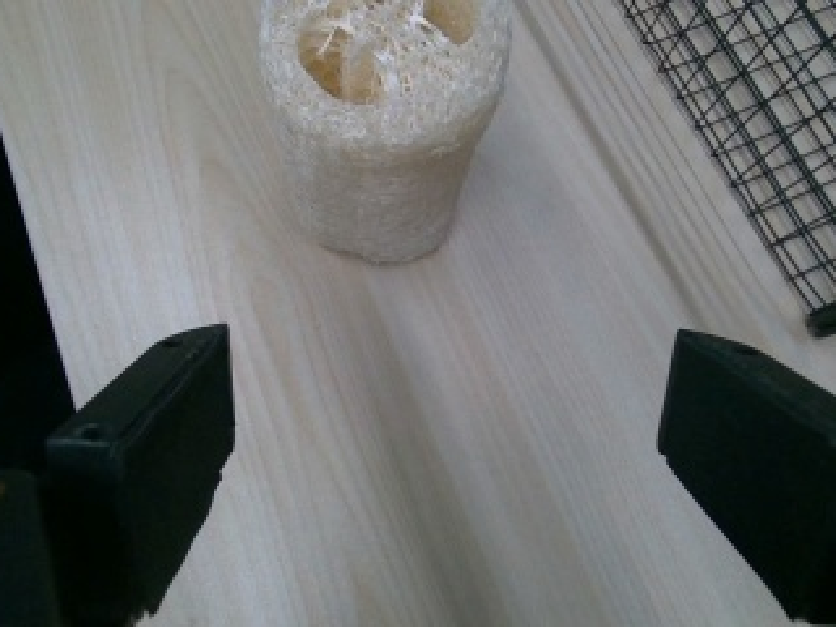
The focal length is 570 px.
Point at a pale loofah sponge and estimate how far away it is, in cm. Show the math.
Pixel: (382, 69)
Endpoints: (280, 130), (482, 130)
Apparent size = 482 − 280 = 202 px
Actual size ≈ 5.0 cm
Depth = focal length × actual size / apparent size = 570 × 5.0 / 202 = 14.1 cm
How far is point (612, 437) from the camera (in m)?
0.188
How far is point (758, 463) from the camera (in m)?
0.075
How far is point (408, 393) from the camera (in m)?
0.192
